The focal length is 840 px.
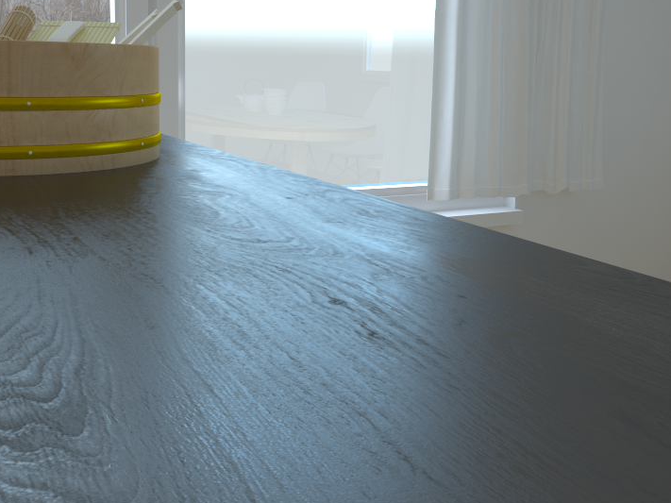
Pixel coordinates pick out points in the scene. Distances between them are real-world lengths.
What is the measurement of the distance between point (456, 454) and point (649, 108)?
11.1 ft

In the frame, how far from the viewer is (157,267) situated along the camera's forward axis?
503 mm

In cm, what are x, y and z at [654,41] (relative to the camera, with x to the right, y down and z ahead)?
(127, -84, 331)

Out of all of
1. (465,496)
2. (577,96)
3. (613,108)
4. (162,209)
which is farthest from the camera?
(613,108)

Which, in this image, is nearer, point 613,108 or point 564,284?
point 564,284

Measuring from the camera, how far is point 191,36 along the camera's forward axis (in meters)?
2.48

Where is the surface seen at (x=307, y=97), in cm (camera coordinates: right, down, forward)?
(-9, -50, 271)

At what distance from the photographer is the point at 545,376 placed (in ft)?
1.14

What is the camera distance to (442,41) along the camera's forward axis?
2768 millimetres

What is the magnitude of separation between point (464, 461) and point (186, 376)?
120mm

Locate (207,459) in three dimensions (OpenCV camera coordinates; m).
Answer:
(-0.04, 0.07, 0.27)

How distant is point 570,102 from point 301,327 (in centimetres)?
281

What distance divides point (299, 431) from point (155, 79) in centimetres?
78

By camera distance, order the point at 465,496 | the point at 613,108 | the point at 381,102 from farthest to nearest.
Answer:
the point at 613,108 > the point at 381,102 > the point at 465,496

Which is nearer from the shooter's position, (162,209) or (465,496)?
(465,496)

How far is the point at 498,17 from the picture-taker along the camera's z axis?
2.77 m

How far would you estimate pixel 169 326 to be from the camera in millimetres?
397

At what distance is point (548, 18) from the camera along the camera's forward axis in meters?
2.93

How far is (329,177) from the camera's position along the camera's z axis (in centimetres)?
282

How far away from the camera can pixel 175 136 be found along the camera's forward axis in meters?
2.49

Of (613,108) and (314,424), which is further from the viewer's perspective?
(613,108)

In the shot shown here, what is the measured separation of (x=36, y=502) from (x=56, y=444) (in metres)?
0.04

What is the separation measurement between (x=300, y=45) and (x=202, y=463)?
2506mm
